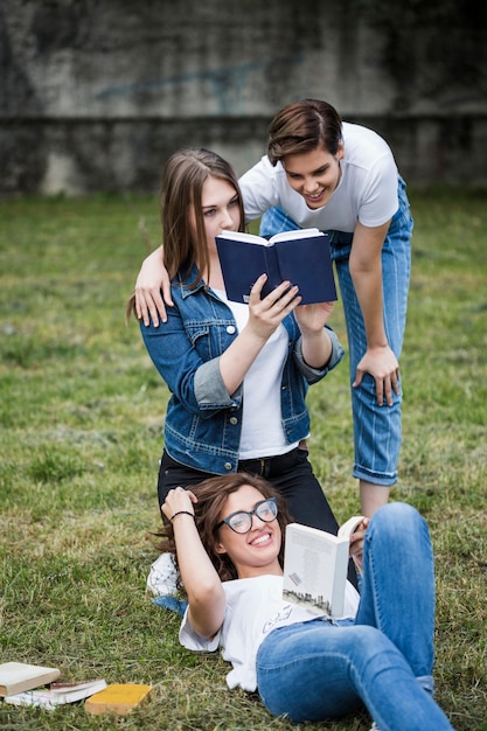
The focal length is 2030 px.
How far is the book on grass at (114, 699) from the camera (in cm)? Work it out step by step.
Opposite edges: (87, 699), (144, 699)
Real size ≈ 15.2 cm
Size in pixels = 144 - 87 = 57 px
Distance from the camera = focal length · real size / size in pixels = 2030 · 15.2 / 57 = 541.3 cm
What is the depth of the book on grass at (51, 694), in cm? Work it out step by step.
Opposite edges: (13, 705), (104, 679)
Real size ≈ 25.6 cm
Size in pixels = √((104 - 13)² + (705 - 679)²) = 95 px
Distance from the camera = focal length · real size / size in pixels = 2030 · 25.6 / 95 = 547.0 cm
